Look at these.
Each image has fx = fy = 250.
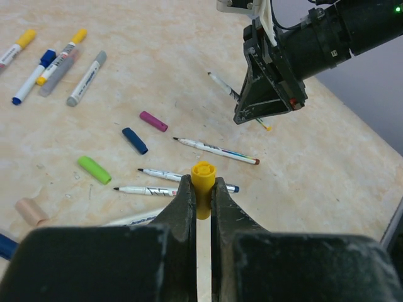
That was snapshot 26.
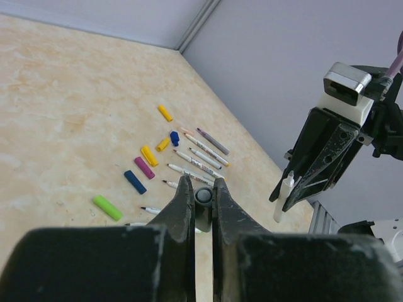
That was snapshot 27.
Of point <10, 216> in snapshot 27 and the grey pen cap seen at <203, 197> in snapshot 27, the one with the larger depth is point <10, 216> in snapshot 27.
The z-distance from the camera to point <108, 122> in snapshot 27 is 426mm.
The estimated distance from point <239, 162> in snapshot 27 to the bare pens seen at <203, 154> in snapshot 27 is 140mm.
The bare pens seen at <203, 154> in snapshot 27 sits 538mm from the camera.
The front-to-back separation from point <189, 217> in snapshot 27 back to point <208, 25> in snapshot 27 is 768mm.
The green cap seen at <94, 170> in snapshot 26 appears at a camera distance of 277mm.
